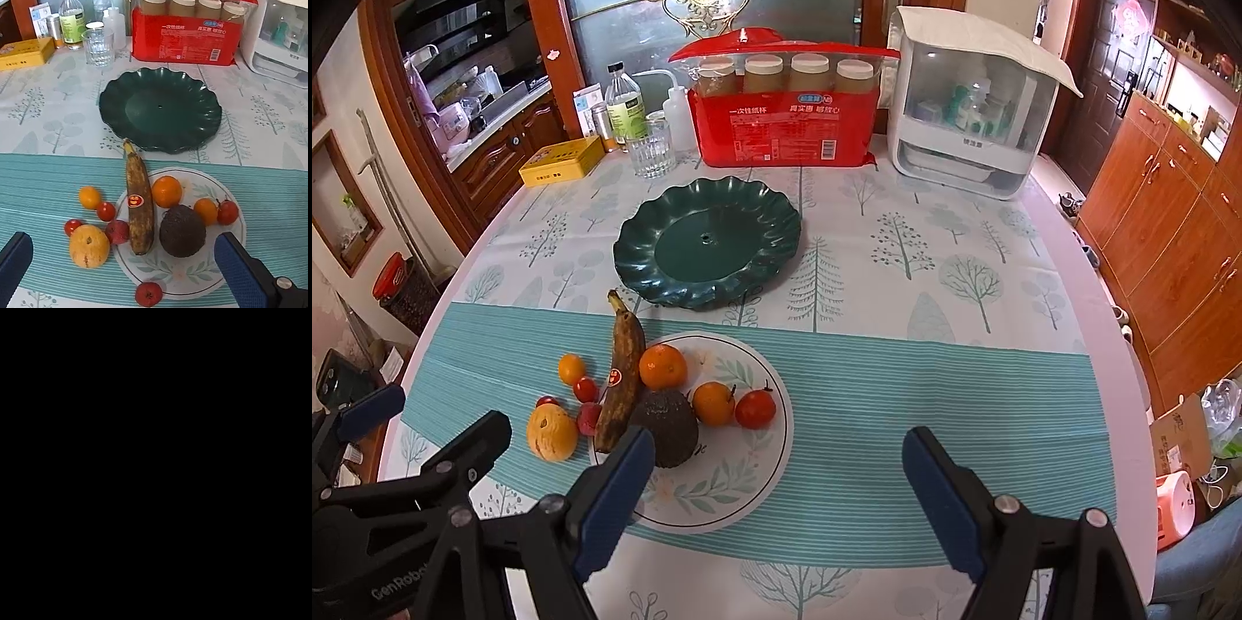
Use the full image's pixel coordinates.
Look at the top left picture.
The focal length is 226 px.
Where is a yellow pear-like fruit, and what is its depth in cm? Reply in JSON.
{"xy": [89, 246], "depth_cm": 25.7}
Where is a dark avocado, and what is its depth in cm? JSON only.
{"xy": [182, 232], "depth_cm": 25.7}
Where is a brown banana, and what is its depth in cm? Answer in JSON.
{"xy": [139, 206], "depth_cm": 29.9}
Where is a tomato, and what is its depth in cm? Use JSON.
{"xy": [228, 213], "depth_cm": 29.5}
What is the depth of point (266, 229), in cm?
29.9
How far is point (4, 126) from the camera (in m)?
0.444
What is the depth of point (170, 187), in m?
0.306
